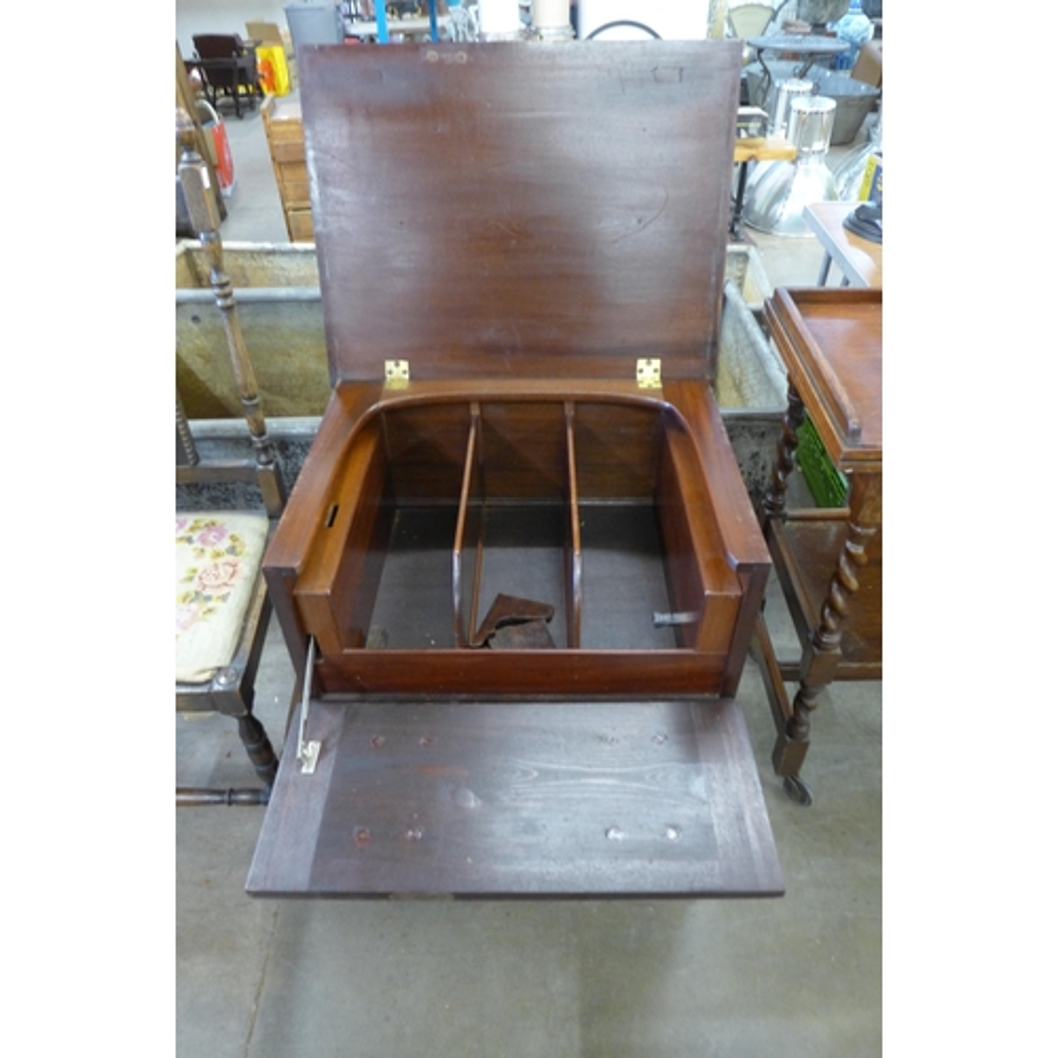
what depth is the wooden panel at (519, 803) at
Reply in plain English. The wooden panel at (519, 803) lies at roughly 3.2 feet from the camera.
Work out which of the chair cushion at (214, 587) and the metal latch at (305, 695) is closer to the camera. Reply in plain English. Weighing the chair cushion at (214, 587) against the metal latch at (305, 695) for camera distance, the nearer is the metal latch.
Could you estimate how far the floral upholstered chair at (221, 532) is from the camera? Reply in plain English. Along the camera's viewing axis, the floral upholstered chair at (221, 532) is 4.7 feet out.
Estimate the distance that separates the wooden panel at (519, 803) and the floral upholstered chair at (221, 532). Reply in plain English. As the crow flies, the wooden panel at (519, 803) to the floral upholstered chair at (221, 532) is 2.4 feet.
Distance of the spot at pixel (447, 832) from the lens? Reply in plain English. The spot at pixel (447, 832) appears at a camera distance of 3.1 feet.
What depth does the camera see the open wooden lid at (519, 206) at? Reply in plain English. From the viewpoint of this photo, the open wooden lid at (519, 206) is 4.1 feet away.
